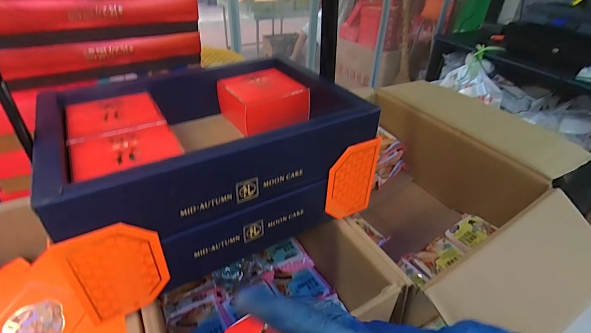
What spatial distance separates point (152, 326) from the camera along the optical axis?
1.126 feet

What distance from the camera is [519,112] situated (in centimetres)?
155.6

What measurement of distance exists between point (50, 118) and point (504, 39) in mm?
1950

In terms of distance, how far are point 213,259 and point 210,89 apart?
0.271 m

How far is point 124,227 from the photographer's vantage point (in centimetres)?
30.0

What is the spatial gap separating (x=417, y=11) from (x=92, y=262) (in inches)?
109.56

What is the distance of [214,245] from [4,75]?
0.325 meters

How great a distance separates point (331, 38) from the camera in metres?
0.468

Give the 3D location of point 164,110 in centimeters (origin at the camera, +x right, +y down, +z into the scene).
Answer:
(-20.2, -8.6, 50.6)

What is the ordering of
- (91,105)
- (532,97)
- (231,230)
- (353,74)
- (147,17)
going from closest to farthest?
(231,230) → (91,105) → (147,17) → (532,97) → (353,74)

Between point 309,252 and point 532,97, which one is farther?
point 532,97

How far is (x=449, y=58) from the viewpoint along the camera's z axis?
1731 millimetres

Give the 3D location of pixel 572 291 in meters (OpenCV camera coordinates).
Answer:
(0.454, 0.204, 0.539)

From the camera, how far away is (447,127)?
0.611 meters

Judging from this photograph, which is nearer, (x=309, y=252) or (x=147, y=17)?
(x=147, y=17)

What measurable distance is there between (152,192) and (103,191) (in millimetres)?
41

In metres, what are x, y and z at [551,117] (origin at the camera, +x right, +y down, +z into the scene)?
(1.126, -0.216, 1.450)

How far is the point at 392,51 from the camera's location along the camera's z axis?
228.0 cm

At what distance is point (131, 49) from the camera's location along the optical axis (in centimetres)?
51.3

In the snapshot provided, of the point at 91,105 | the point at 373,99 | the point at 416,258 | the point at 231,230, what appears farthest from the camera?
the point at 373,99

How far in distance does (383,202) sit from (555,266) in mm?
315

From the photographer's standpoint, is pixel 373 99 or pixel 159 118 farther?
pixel 373 99

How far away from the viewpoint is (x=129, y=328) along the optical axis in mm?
346
